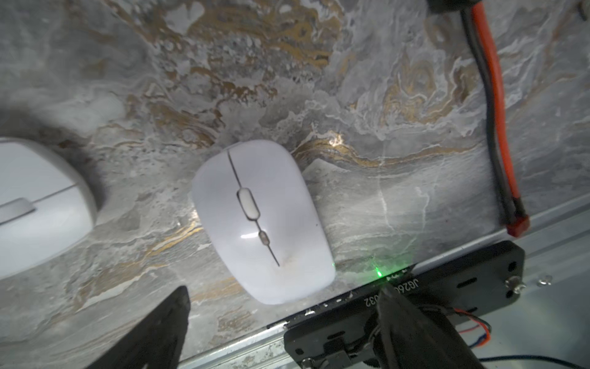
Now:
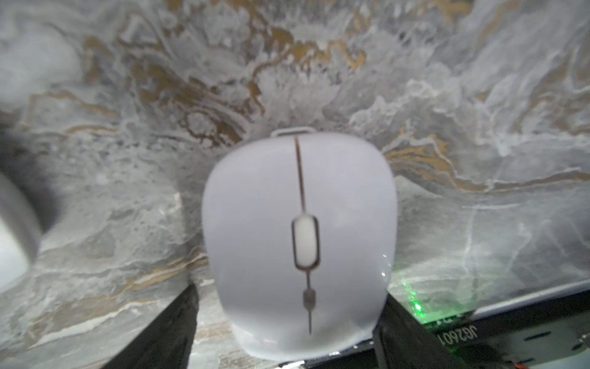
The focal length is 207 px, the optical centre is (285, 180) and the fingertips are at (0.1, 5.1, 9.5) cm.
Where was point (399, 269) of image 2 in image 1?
[340, 229]
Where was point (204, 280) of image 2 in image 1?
[200, 245]
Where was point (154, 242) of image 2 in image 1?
[165, 216]
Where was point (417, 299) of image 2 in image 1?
[362, 256]
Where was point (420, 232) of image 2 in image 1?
[345, 198]
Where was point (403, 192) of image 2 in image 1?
[324, 169]
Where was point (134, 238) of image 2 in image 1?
[152, 213]
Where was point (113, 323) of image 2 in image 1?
[137, 286]
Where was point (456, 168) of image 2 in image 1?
[353, 150]
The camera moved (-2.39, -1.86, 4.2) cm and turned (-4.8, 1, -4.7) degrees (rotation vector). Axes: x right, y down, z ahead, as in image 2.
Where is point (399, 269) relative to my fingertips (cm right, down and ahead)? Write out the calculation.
Match in image 1: (340, 229)
Lens distortion: small
With the camera's turn undone = (340, 229) rotated by (4.8, -1, 4.7) degrees = (332, 215)
Parallax in x = 332 − 399 = -67 px
Pixels from centre = 332 − 285 = 47 px
Depth = (focal length × move right − pixels from centre × move ahead) ÷ parallax = (207 × (-2.39) − 47 × 4.2) ÷ (-67) = (-494.73 − 197.4) ÷ (-67) = -692.13 ÷ (-67) = 10.3 cm
Right of the camera ≈ 5.7 cm
Down from the camera ≈ 4.1 cm
Offset = (right, down, depth) − fingertips = (5.7, 4.1, 10.3) − (0.1, 5.1, 9.5) = (5.6, -1.0, 0.8) cm
Would the fingertips close on that exact spot? no
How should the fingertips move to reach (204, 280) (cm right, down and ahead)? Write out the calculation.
Match in image 1: (200, 245)
Lens distortion: small
With the camera's turn undone = (200, 245) rotated by (4.8, -1, 4.7) degrees = (193, 220)
Parallax in y = 220 − 280 = -60 px
Pixels from centre = 220 − 180 = 40 px
Depth = (focal length × move down − pixels from centre × move ahead) ÷ parallax = (207 × (-1.86) − 40 × 4.2) ÷ (-60) = (-385.02 − 168) ÷ (-60) = -553.02 ÷ (-60) = 9.2 cm
Right of the camera ≈ -3.6 cm
Down from the camera ≈ 4.2 cm
Offset = (right, down, depth) − fingertips = (-3.6, 4.2, 9.2) − (0.1, 5.1, 9.5) = (-3.7, -0.9, -0.3) cm
Would the fingertips close on that exact spot? maybe
